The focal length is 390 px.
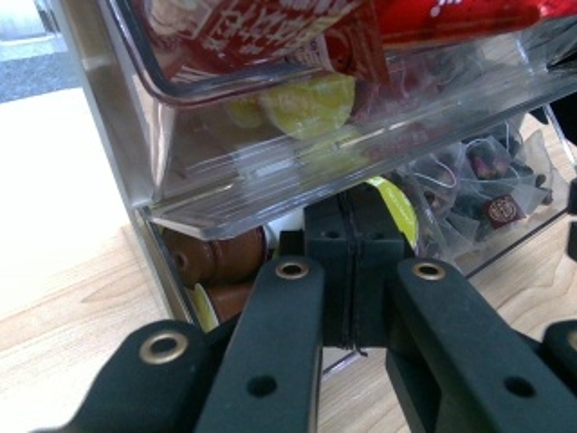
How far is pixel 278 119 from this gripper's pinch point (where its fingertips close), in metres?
0.07

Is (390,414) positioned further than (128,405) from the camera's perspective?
Yes

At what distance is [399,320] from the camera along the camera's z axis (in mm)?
77

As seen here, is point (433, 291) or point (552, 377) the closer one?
point (552, 377)

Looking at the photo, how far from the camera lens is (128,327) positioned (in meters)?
0.24

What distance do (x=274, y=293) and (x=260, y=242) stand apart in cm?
12.2

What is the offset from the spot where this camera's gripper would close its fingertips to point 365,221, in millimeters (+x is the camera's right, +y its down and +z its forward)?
(2, -1, -16)

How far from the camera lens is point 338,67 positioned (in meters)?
0.07

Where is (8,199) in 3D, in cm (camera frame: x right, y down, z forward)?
(-19.7, -1.2, 28.7)

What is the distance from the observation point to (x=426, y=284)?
72 millimetres

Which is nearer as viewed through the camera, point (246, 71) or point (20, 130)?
point (246, 71)

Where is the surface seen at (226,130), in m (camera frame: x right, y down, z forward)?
(-0.024, -0.033, 0.154)

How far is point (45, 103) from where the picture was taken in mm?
349

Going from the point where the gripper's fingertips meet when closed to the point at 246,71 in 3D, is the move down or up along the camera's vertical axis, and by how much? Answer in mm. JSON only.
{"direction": "up", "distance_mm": 26}

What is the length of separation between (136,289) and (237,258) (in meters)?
0.10

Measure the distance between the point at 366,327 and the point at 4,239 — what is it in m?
0.27

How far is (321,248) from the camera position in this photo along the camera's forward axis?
0.285 ft

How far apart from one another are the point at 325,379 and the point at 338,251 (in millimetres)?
173

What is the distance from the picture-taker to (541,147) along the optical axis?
25.4 cm

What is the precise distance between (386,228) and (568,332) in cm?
4.1

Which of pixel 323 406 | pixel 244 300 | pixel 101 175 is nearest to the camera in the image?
pixel 244 300

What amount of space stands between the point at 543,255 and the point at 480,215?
12.4cm

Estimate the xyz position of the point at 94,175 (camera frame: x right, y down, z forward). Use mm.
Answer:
(-147, -31, 307)

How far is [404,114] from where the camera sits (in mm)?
182

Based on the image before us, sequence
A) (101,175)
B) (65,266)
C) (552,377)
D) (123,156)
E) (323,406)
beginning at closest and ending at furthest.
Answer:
(552,377) → (123,156) → (323,406) → (65,266) → (101,175)

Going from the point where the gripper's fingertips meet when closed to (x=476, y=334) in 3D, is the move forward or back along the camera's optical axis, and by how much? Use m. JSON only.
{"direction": "back", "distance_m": 0.053}

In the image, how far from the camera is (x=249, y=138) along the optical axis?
0.520ft
